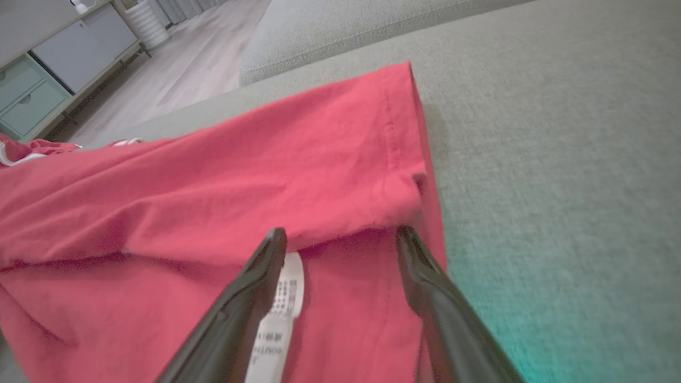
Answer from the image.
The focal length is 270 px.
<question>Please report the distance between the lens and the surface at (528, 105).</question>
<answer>About 14.6 cm.</answer>
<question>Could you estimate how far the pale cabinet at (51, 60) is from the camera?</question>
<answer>About 167.9 cm.</answer>
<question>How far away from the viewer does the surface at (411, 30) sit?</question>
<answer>About 40.2 cm.</answer>
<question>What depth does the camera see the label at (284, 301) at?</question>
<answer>About 10.5 cm.</answer>
